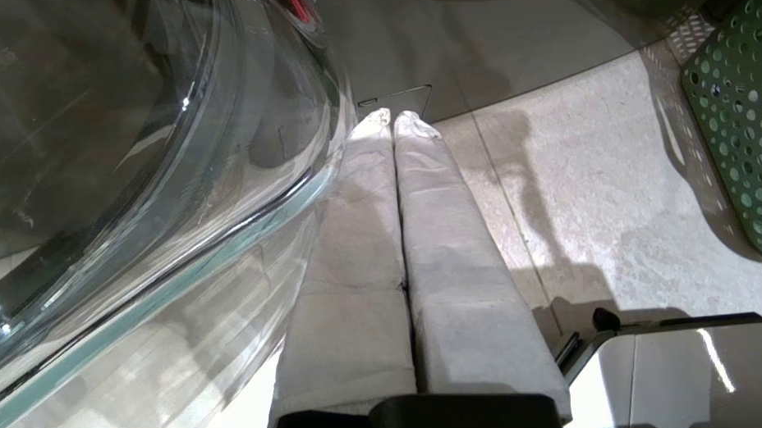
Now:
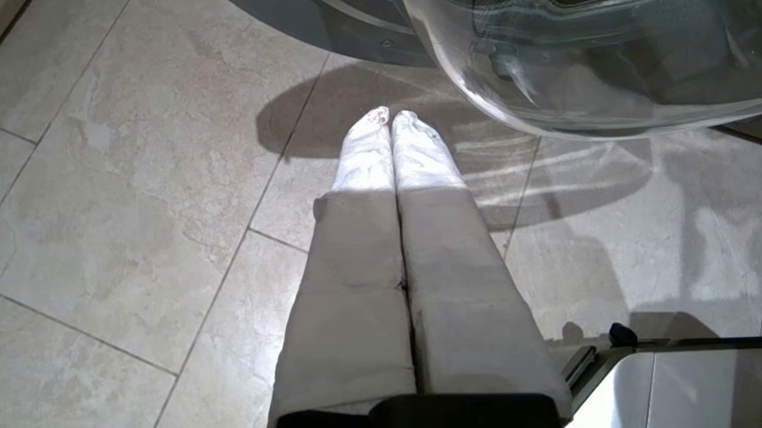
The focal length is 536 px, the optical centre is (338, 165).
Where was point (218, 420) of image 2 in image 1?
out of view
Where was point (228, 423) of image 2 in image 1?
out of view
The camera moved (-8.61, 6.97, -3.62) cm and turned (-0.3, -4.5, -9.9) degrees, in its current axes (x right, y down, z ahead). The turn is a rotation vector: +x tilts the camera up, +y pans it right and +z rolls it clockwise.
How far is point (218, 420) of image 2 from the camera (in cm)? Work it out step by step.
In image 1: out of view, so can't triangulate
Estimated depth ≈ 69.2 cm
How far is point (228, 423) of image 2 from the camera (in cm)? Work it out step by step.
In image 1: out of view, so can't triangulate
Estimated depth ≈ 69.0 cm
